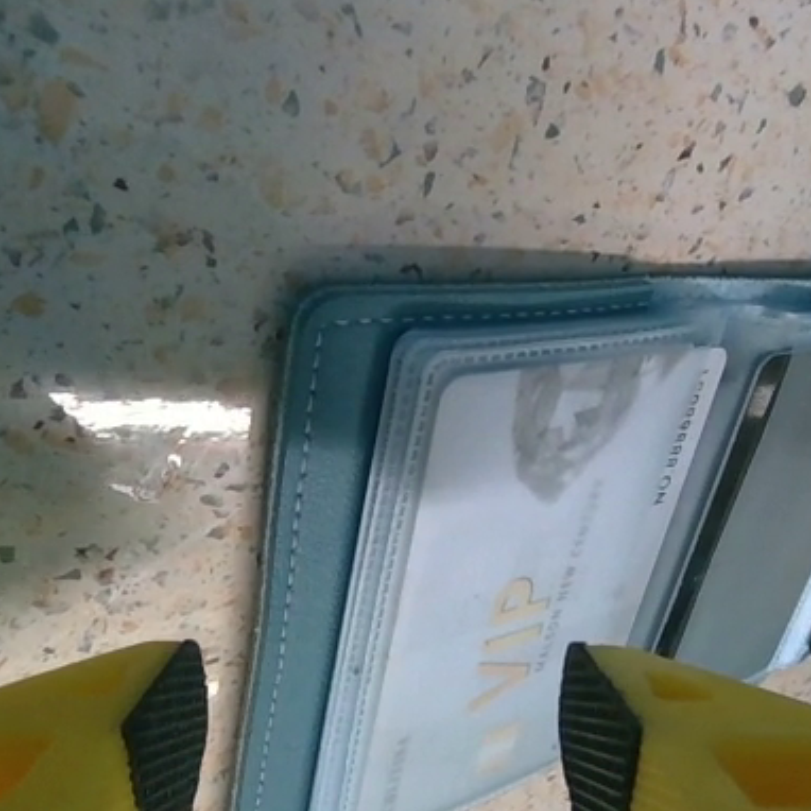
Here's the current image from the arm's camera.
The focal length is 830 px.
Q: Scanning the photo from the right edge inward, does the pale credit card marked VIP at <521, 531> show up later than the grey card at <797, 491>? Answer in JSON.
A: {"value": "yes"}
Q: To bring the grey card at <797, 491> into the middle of the view after focusing on the pale credit card marked VIP at <521, 531>, should I tell the operator to pan right or left? Answer in JSON.
A: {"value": "right"}
